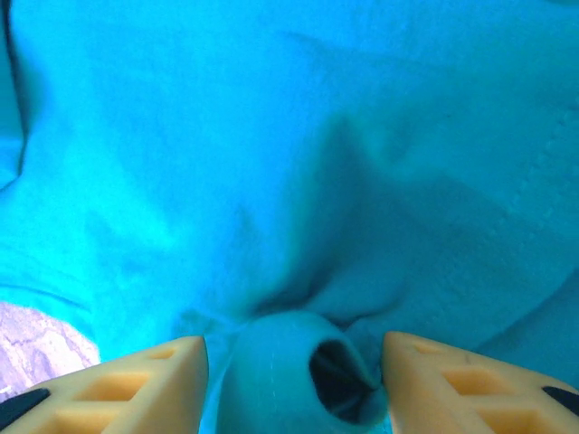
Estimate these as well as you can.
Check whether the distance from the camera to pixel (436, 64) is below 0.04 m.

No.

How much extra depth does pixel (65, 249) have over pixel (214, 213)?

About 0.053 m.

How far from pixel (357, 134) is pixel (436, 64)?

About 0.026 m.

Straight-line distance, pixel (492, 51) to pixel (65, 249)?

About 0.197 m.

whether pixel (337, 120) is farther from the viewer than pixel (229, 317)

No.

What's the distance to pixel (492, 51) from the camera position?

About 0.081 m.

